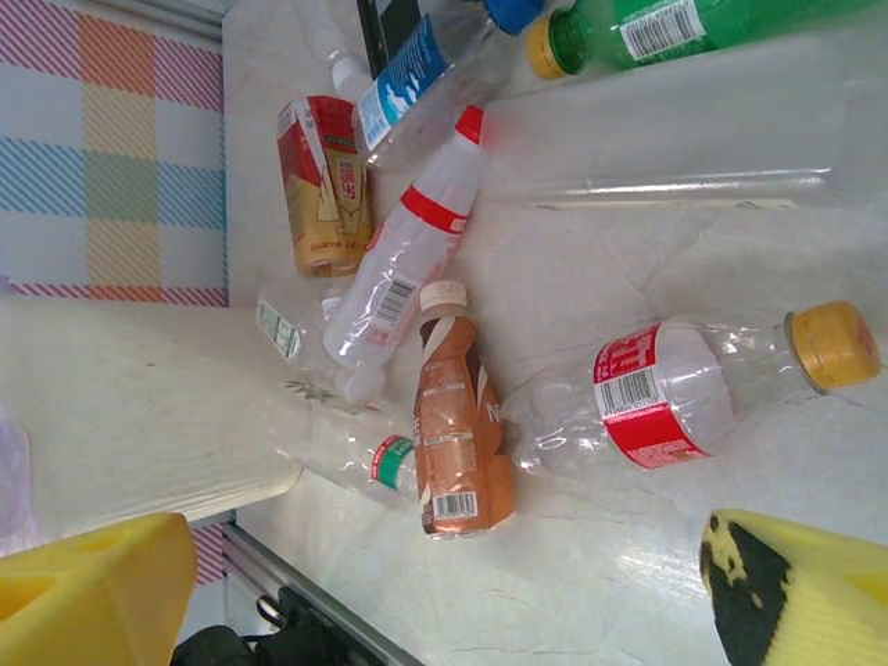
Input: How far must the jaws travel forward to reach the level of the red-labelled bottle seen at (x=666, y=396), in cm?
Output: approximately 11.4 cm
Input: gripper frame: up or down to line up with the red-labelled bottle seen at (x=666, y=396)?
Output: down
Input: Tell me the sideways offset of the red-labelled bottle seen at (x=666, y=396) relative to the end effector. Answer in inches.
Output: 3.5 in to the right
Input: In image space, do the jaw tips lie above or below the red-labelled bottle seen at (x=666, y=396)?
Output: below
